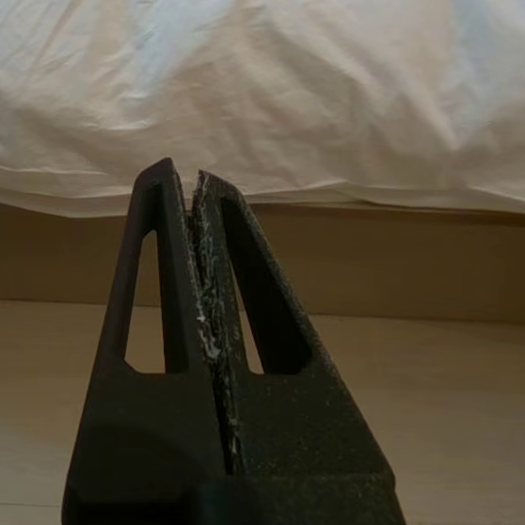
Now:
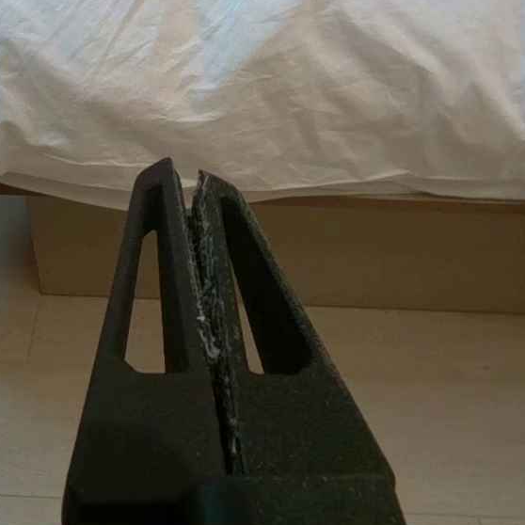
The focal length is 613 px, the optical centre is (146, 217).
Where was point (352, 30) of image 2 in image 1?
[281, 40]
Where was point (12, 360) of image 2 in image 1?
out of view
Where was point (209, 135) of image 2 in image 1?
[142, 143]
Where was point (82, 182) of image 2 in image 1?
[20, 188]
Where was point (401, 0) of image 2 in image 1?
[329, 11]
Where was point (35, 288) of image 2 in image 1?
out of view
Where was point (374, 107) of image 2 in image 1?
[306, 117]
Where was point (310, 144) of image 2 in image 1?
[244, 152]
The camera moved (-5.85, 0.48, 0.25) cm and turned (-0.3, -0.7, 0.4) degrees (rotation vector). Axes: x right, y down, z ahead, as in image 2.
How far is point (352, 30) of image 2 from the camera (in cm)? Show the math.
Match in image 1: (281, 40)
Lens distortion: small
Without the rotation = (281, 40) rotated by (0.3, 0.7, -0.4) degrees = (288, 35)
Shift in x = 288 − 352 = -64 px
Pixels from centre = 288 − 146 = 142 px
Depth = (focal length × move right − pixels from centre × move ahead) / shift = (613 × (-5.85) − 142 × 0.25) / (-64) = (-3586.05 − 35.5) / (-64) = -3621.55 / (-64) = 56.6 cm
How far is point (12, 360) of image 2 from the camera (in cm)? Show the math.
Match in image 1: out of view, so can't triangulate
Depth by eye ≈ 91.4 cm
